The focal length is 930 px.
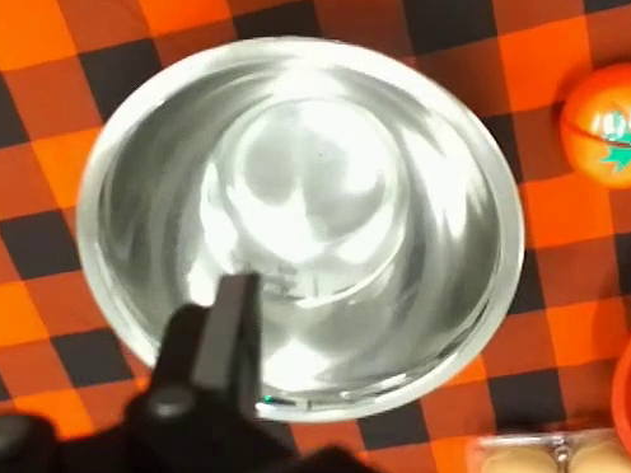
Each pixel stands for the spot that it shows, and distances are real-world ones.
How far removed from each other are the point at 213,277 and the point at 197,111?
0.299 feet

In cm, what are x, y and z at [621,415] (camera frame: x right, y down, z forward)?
(16.2, 9.4, 49.4)

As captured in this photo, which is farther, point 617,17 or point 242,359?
point 617,17

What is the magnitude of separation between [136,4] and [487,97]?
0.18 metres

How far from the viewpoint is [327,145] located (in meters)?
0.47

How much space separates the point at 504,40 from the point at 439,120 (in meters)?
0.07

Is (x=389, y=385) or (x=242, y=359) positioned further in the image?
(x=389, y=385)

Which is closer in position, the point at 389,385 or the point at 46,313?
the point at 389,385

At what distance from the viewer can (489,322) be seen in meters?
0.42

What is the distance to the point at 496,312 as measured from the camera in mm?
418

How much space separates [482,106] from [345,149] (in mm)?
72

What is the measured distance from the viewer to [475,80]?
457mm

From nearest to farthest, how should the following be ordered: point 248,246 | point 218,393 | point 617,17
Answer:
point 218,393 → point 617,17 → point 248,246

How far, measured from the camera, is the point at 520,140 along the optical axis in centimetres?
47.1

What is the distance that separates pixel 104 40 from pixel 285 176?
11.4 cm

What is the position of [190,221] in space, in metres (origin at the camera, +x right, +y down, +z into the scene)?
(-0.063, -0.008, 0.469)

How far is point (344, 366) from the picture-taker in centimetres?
47.0

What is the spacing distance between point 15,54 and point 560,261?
30.5 centimetres

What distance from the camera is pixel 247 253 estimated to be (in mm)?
485

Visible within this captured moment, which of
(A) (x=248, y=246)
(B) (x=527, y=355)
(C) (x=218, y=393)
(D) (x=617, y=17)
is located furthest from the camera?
(B) (x=527, y=355)

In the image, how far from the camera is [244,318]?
0.14 m

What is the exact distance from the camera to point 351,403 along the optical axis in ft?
1.51

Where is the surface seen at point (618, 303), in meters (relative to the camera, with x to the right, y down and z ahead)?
(0.167, 0.037, 0.512)
